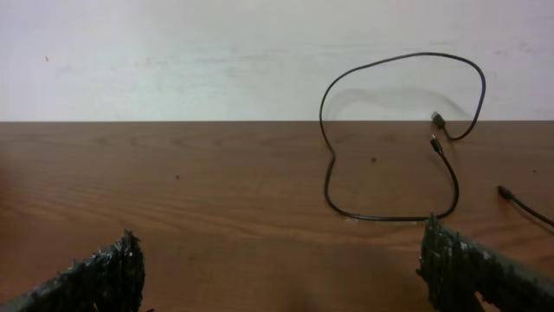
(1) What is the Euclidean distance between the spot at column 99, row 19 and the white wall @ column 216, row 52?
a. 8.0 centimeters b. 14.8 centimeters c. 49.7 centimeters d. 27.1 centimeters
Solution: d
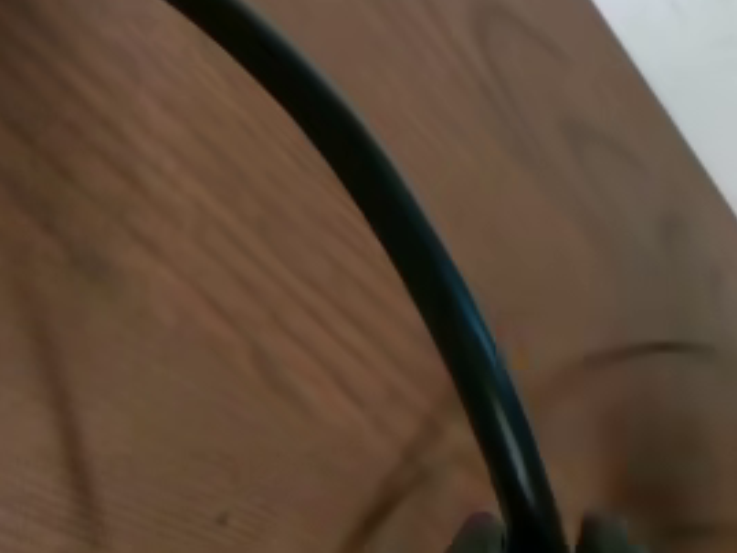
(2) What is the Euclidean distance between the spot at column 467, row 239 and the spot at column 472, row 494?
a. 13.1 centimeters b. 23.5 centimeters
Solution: a
